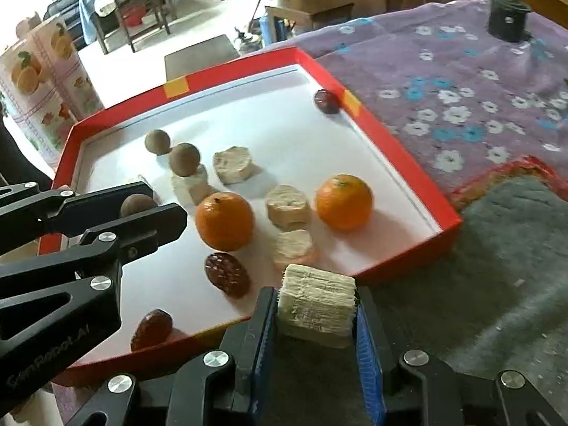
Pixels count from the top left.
Prompt: Seen from the camera, does the purple flowered cloth at (469, 100) appear closer or farther than the round brown fruit at (226, 272)?
[1] farther
[2] closer
Response: 1

Prompt: Imagine someone sliding the purple flowered cloth at (469, 100) over to the round brown fruit at (226, 272). Right or left, in the image?
[1] right
[2] left
Response: 2

Prompt: Given the purple flowered cloth at (469, 100), is the round brown fruit at (226, 272) down or up from it in the picture?
[1] down
[2] up
Response: 1

